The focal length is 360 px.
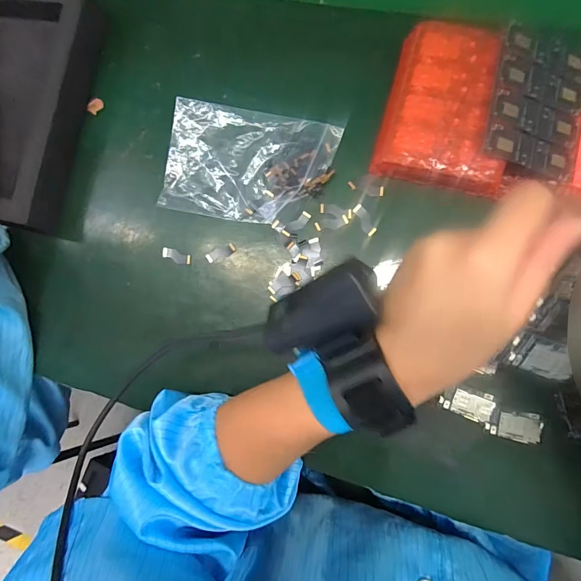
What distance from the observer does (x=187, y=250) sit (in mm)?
321

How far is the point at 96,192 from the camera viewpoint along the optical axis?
0.35m

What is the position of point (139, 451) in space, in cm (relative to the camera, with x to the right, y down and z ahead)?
(-9.9, 10.6, 23.5)

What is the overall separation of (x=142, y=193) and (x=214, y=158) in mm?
76

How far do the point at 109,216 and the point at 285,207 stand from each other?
0.561ft

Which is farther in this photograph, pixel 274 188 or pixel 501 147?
pixel 274 188

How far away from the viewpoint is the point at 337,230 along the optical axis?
30.1 centimetres

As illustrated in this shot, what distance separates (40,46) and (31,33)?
2.7 cm

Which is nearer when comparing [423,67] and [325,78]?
[423,67]

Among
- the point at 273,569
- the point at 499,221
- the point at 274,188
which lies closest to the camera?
the point at 499,221

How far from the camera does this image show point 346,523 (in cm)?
28.4

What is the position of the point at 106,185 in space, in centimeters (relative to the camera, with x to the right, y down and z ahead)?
(-17.7, -10.1, 34.3)

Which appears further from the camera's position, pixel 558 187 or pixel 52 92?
pixel 52 92

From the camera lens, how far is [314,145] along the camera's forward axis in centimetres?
30.1

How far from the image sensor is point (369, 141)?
0.30 meters

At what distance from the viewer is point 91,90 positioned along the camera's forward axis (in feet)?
1.15

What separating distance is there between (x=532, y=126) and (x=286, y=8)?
0.23m

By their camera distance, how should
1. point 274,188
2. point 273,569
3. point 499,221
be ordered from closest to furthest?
point 499,221, point 273,569, point 274,188

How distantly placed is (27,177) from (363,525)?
40.7cm

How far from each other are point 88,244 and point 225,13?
24.8 centimetres

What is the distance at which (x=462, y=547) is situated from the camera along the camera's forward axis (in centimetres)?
28.5

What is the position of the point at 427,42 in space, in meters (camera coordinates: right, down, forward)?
(0.104, -0.190, 0.273)

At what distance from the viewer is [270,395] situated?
0.813 ft
